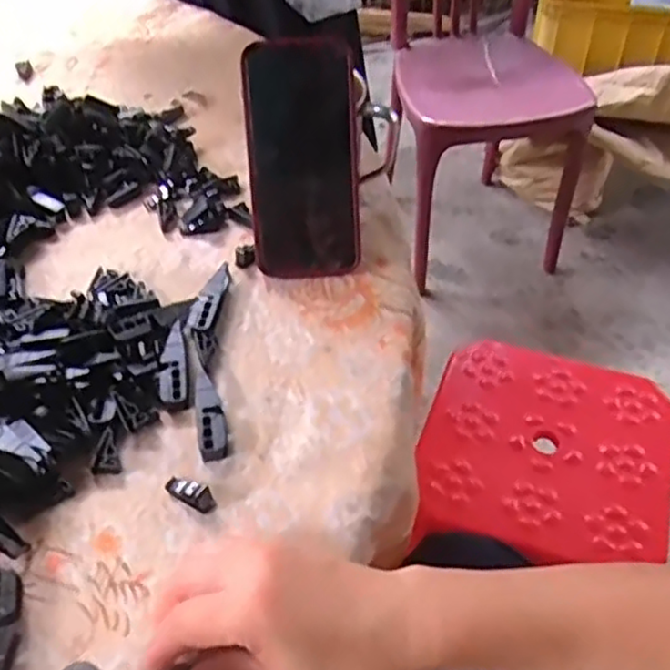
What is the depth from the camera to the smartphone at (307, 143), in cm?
48.2
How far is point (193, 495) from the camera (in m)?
0.383
